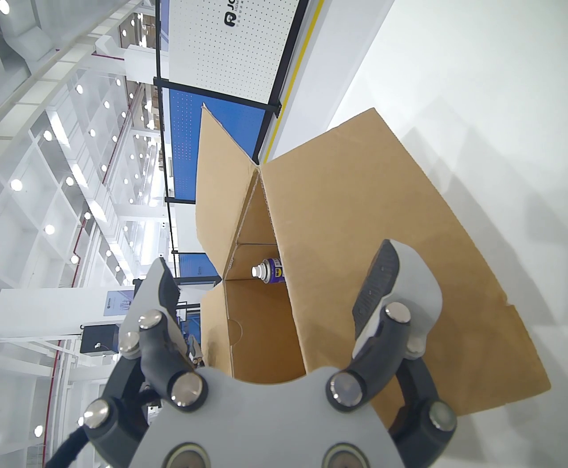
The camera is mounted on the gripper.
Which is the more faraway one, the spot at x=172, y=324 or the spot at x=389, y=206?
spot at x=389, y=206
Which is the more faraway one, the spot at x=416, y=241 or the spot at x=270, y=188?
spot at x=270, y=188
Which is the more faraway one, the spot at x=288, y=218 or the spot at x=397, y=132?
spot at x=397, y=132
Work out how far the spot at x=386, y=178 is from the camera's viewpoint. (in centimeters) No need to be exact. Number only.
16
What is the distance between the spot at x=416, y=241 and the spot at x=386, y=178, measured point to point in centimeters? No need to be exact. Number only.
5
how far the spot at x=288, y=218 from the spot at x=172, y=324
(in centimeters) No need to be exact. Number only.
11
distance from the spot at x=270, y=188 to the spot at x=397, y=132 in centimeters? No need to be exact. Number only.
18
